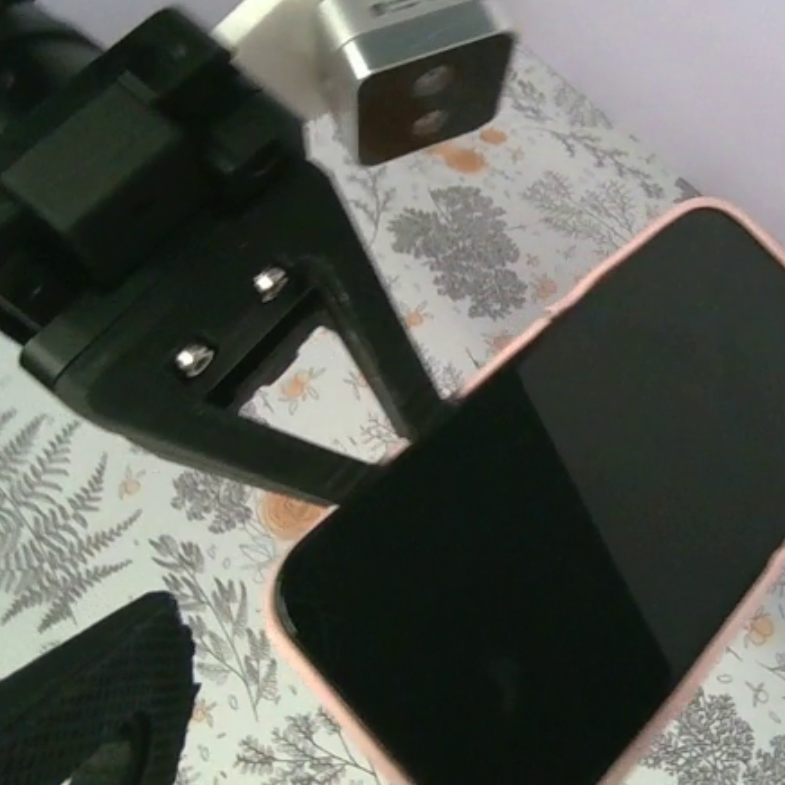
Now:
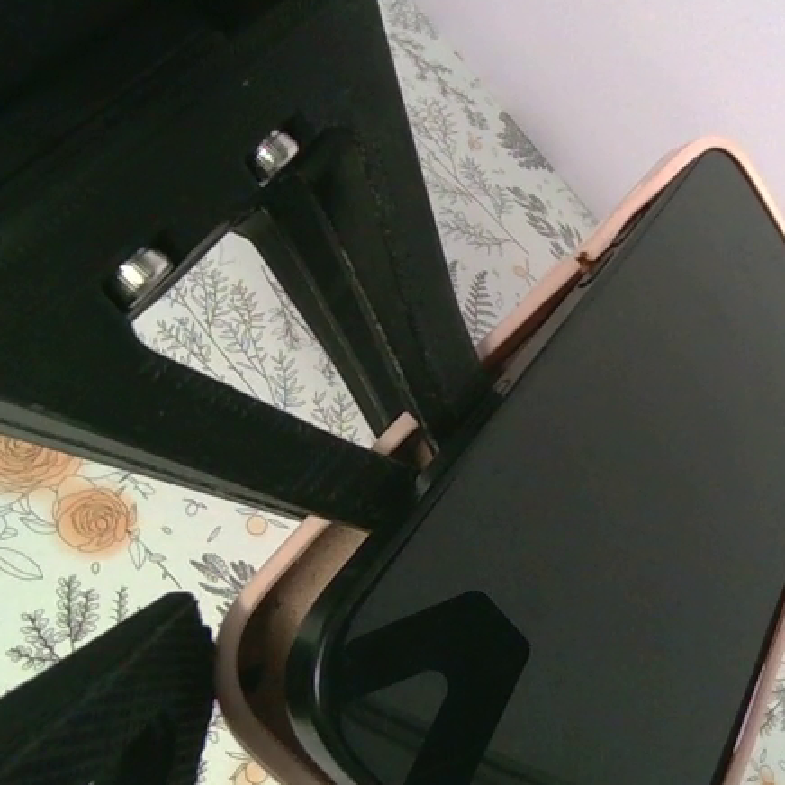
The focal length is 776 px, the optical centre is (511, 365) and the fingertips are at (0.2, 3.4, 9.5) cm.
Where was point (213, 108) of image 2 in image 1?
[226, 263]
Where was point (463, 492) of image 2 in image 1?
[415, 480]
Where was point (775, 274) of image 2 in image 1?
[775, 305]
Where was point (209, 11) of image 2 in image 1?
[220, 212]
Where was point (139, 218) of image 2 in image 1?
[184, 328]
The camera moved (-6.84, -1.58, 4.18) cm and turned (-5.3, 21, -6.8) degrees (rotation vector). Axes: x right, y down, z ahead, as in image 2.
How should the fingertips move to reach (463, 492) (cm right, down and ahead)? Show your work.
In image 1: (415, 480)
Lens distortion: small
Without the rotation = (415, 480) rotated by (5.3, -21, 6.8) degrees = (90, 385)
Parallax in x = 90 − 463 = -373 px
Pixels from centre = 90 − 511 = -421 px
Depth = (focal length × move right − pixels from centre × move ahead) ÷ parallax = (776 × (-6.84) − (-421) × 4.18) ÷ (-373) = (-5307.84 − (-1759.78)) ÷ (-373) = -3548.06 ÷ (-373) = 9.5 cm
Right of the camera = (x − centre x) × depth ÷ focal length = (463 − 511) × 9.5 ÷ 776 = -0.6 cm
Down from the camera = (y − centre y) × depth ÷ focal length = (492 − 365) × 9.5 ÷ 776 = 1.6 cm
Offset = (right, down, depth) − fingertips = (-0.6, 1.6, 9.5) − (0.2, 3.4, 9.5) = (-0.8, -1.8, 0.0) cm
Between the fingers? maybe
